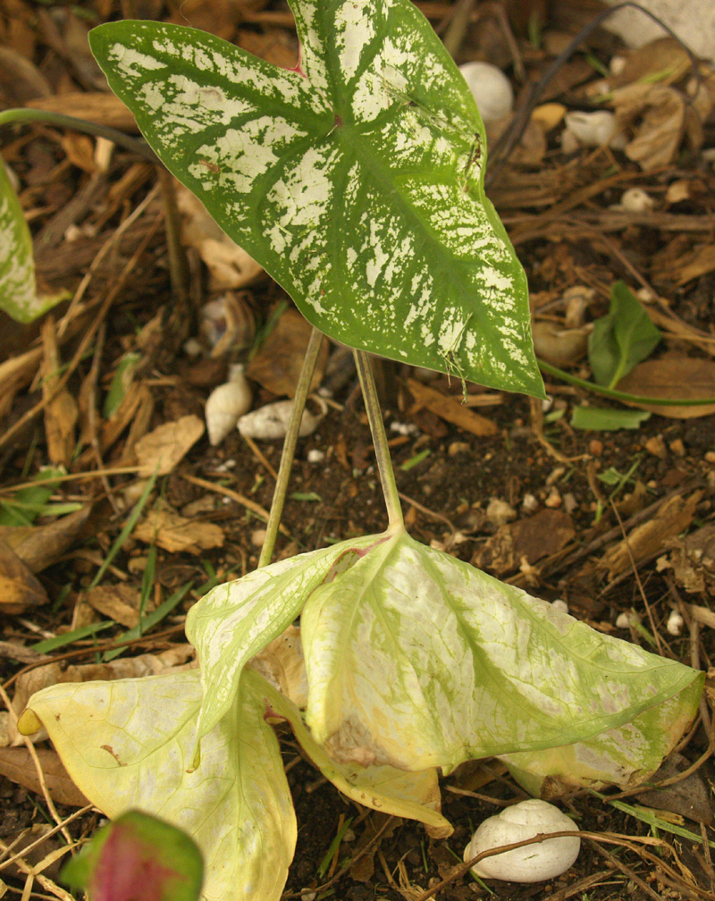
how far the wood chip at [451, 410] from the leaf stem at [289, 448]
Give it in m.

0.087 meters

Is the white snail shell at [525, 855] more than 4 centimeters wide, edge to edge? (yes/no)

No

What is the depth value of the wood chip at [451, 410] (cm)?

34.2 centimeters

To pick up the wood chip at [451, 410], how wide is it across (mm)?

8 millimeters

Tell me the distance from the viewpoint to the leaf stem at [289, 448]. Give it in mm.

272 millimeters

